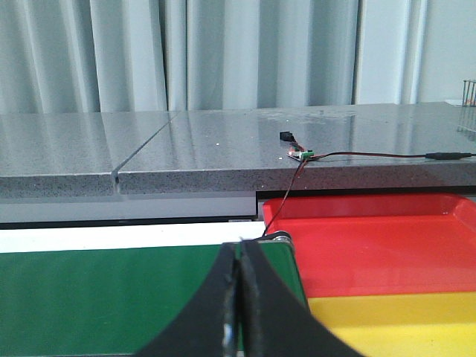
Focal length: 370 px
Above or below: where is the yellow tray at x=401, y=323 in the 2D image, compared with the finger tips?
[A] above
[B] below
B
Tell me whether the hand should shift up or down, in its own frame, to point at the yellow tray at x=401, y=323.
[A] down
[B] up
A
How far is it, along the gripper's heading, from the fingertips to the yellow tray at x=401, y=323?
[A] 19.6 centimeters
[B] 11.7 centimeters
A
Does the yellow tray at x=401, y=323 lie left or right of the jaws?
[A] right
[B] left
A
